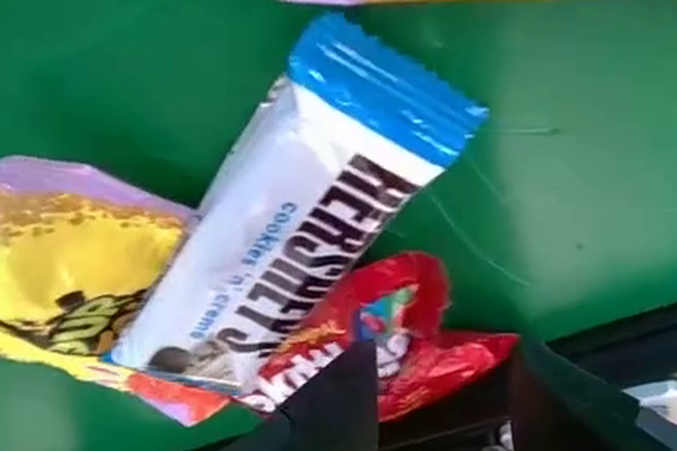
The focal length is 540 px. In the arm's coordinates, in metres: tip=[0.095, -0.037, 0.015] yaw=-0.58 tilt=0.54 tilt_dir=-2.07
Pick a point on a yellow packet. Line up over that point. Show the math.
Yellow packet: pixel (53, 276)
Where the gripper would land: (439, 283)
Offset right in the image ≈ -0.073 m
Offset up in the image ≈ 0.019 m
Image right, in the arm's axes = (cos(yaw), sin(yaw)) = (cos(-0.58), sin(-0.58)) = (0.836, -0.548)
Image up, in the arm's axes = (-sin(yaw), cos(yaw)) = (0.548, 0.836)
Move = offset right * image right + offset up * image up = -0.073 * (0.836, -0.548) + 0.019 * (0.548, 0.836) = (-0.051, 0.056) m
Target = tip + move = (0.095, -0.037) + (-0.051, 0.056) = (0.044, 0.019) m
Length of the move = sqrt((-0.051)^2 + 0.056^2) = 0.076 m
Already lined up (within 0.02 m)? 0.076 >= 0.02, so no
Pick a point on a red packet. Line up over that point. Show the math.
Red packet: pixel (405, 335)
Where the gripper would land: (439, 283)
Offset right in the image ≈ -0.008 m
Offset up in the image ≈ -0.013 m
Image right, in the arm's axes = (cos(yaw), sin(yaw)) = (cos(-0.58), sin(-0.58)) = (0.836, -0.548)
Image up, in the arm's axes = (-sin(yaw), cos(yaw)) = (0.548, 0.836)
Move = offset right * image right + offset up * image up = -0.008 * (0.836, -0.548) + (-0.013) * (0.548, 0.836) = (-0.014, -0.006) m
Target = tip + move = (0.095, -0.037) + (-0.014, -0.006) = (0.081, -0.043) m
Length of the move = sqrt((-0.014)^2 + (-0.006)^2) = 0.015 m
Already lined up (within 0.02 m)? 0.015 < 0.02, so yes
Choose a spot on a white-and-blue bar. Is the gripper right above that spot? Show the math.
White-and-blue bar: pixel (297, 201)
Where the gripper would land: (439, 283)
Offset right in the image ≈ -0.027 m
Offset up in the image ≈ 0.034 m
Image right, in the arm's axes = (cos(yaw), sin(yaw)) = (cos(-0.58), sin(-0.58)) = (0.836, -0.548)
Image up, in the arm's axes = (-sin(yaw), cos(yaw)) = (0.548, 0.836)
Move = offset right * image right + offset up * image up = -0.027 * (0.836, -0.548) + 0.034 * (0.548, 0.836) = (-0.004, 0.043) m
Target = tip + move = (0.095, -0.037) + (-0.004, 0.043) = (0.091, 0.006) m
Length of the move = sqrt((-0.004)^2 + 0.043^2) = 0.043 m
Lined up (within 0.02 m)? 0.043 >= 0.02, so no
